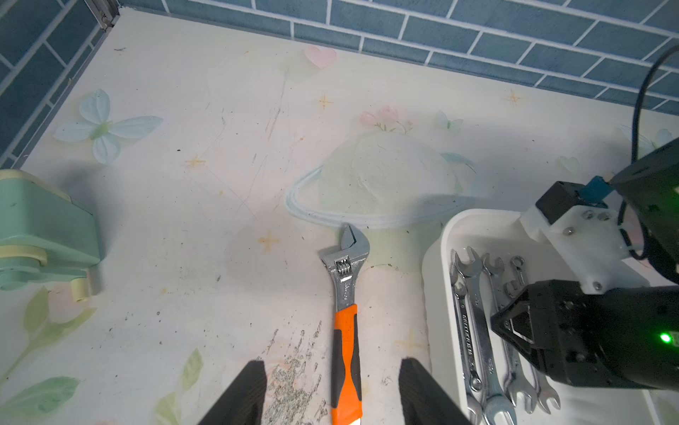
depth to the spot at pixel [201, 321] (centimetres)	24
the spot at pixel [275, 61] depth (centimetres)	38
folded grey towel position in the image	no folded grey towel in this image
